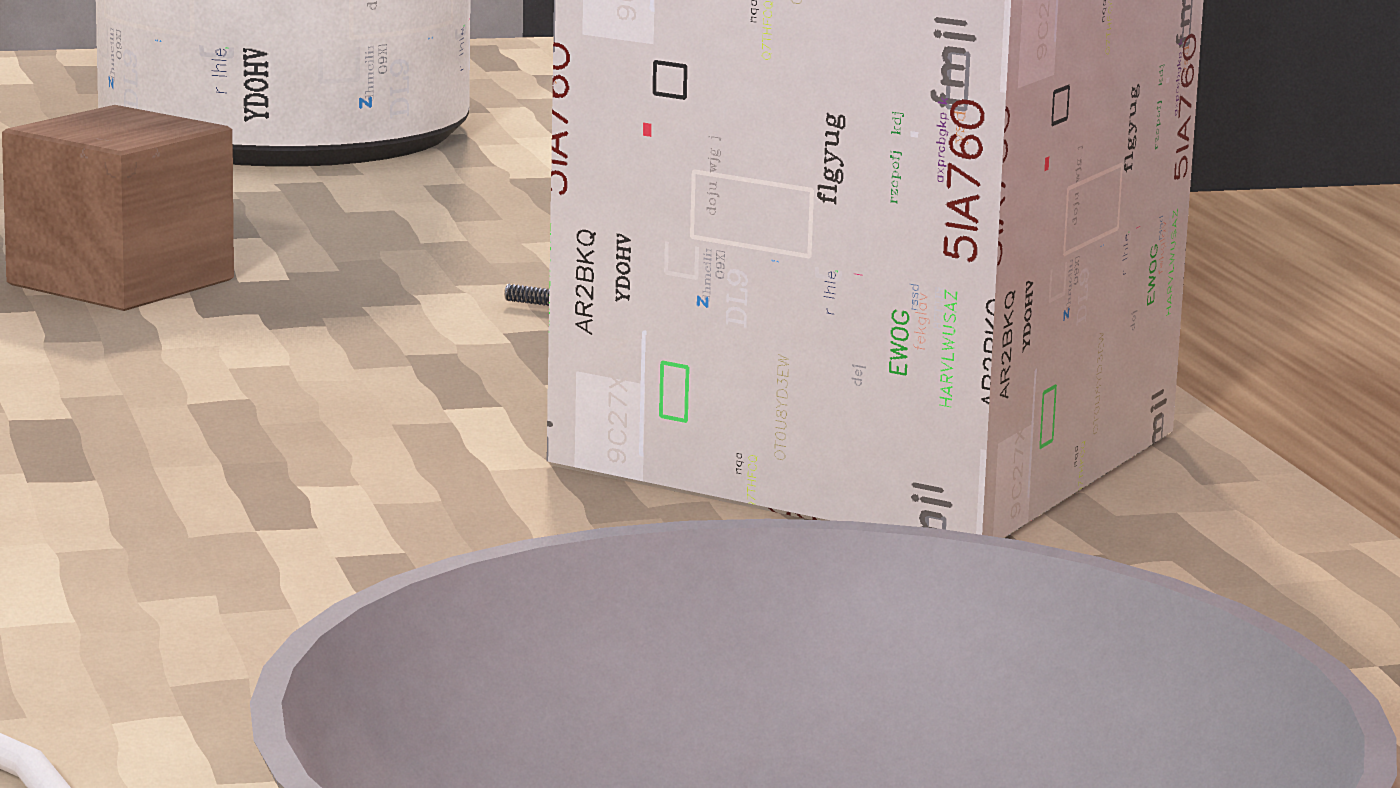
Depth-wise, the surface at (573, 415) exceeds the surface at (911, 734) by 11 centimeters.
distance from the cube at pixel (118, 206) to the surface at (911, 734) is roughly 23 centimeters
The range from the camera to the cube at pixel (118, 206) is 55 centimeters.
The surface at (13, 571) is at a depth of 44 centimeters.
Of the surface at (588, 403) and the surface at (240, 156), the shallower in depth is the surface at (588, 403).
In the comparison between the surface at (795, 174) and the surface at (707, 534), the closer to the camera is the surface at (707, 534).
